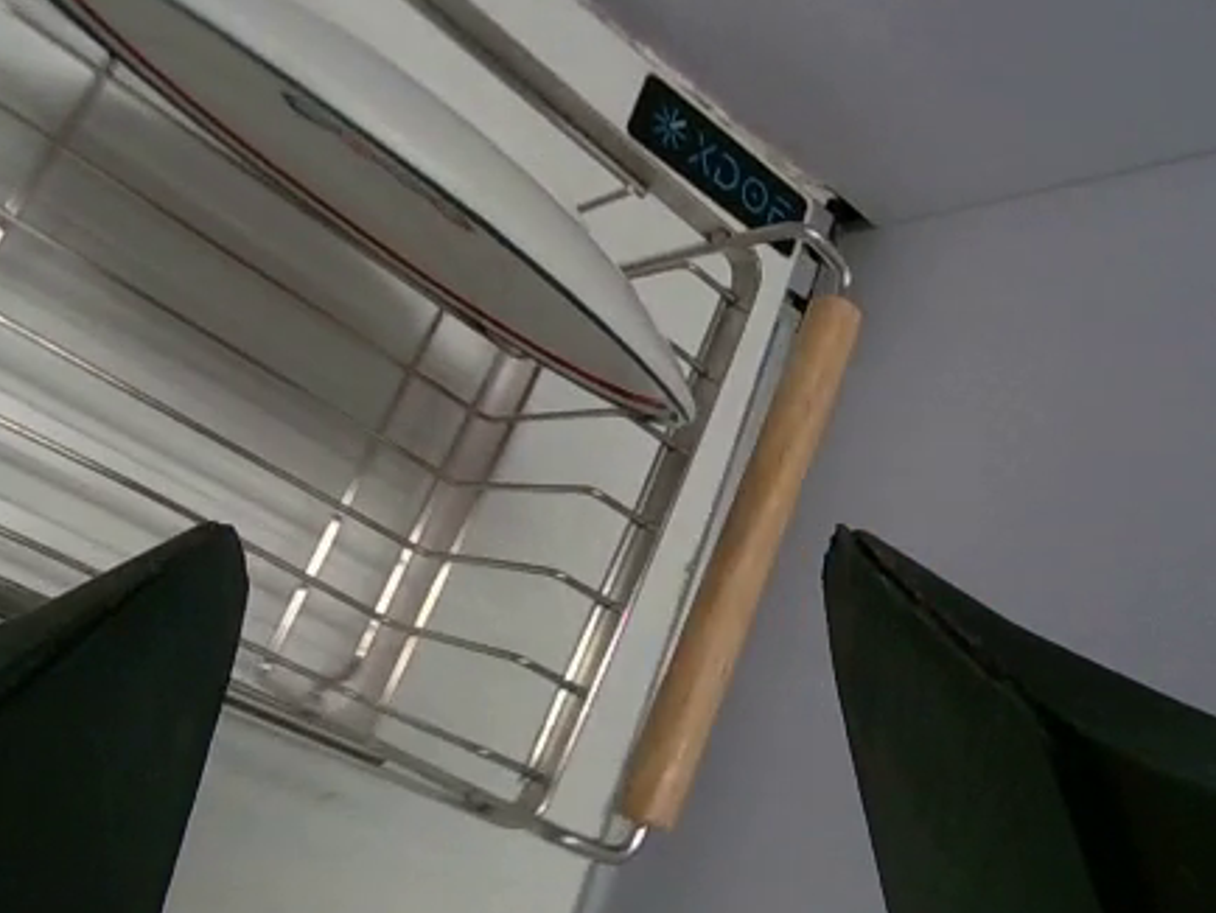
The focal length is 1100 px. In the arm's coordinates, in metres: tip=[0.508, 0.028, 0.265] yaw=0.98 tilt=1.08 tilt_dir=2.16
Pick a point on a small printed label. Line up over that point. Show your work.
Small printed label: at (713, 166)
Where the gripper would land: (125, 518)
Error right in the image ≈ 0.255 m
Error up in the image ≈ 0.160 m
Image right, in the arm's axes = (cos(yaw), sin(yaw)) = (cos(0.98), sin(0.98)) = (0.557, 0.830)
Image up, in the arm's axes = (-sin(yaw), cos(yaw)) = (-0.830, 0.557)
Move = error right · image right + error up · image up = 0.255 · (0.557, 0.830) + 0.160 · (-0.830, 0.557) = (0.009, 0.301) m
Goal = tip + move = (0.508, 0.028) + (0.009, 0.301) = (0.517, 0.329) m
Length of the move = √(0.009² + 0.301²) = 0.301 m
Lined up before the move (within 0.02 m)? 0.301 ≥ 0.02, so no
